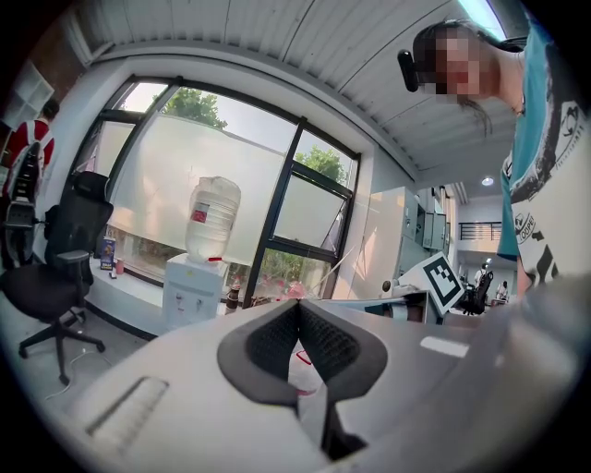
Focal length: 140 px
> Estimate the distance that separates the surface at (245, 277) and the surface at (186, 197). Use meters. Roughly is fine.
Somewhere around 0.92 m.
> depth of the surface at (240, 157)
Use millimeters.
Somewhere near 1219 mm.
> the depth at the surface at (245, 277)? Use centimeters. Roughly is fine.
About 125 cm.
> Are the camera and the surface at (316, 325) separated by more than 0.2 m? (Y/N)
N
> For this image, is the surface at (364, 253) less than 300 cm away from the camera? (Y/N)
Y
